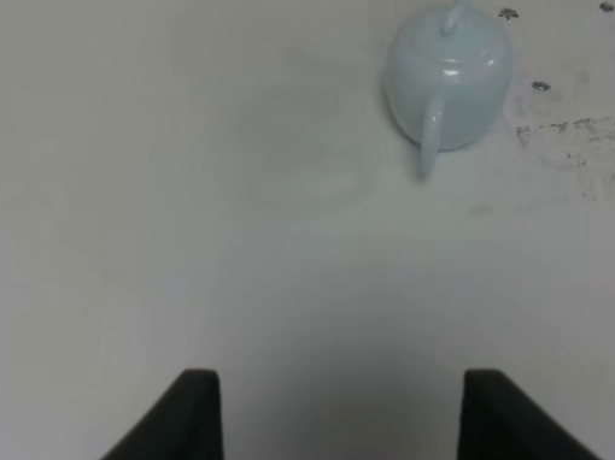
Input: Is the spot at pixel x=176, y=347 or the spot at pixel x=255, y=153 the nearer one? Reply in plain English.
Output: The closer one is the spot at pixel x=176, y=347.
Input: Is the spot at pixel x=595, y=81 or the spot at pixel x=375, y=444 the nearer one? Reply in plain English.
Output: The closer one is the spot at pixel x=375, y=444.
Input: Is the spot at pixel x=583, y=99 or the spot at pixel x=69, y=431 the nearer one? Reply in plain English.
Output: The closer one is the spot at pixel x=69, y=431.
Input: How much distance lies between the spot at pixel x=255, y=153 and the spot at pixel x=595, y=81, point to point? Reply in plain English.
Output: I get 21.6 cm.
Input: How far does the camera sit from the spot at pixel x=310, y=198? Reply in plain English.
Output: About 40.8 cm from the camera.
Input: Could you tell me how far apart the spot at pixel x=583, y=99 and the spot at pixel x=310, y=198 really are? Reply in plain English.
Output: Roughly 18.1 cm in a straight line.
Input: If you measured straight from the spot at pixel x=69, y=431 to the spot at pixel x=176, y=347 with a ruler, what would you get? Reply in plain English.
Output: The distance is about 6.0 cm.
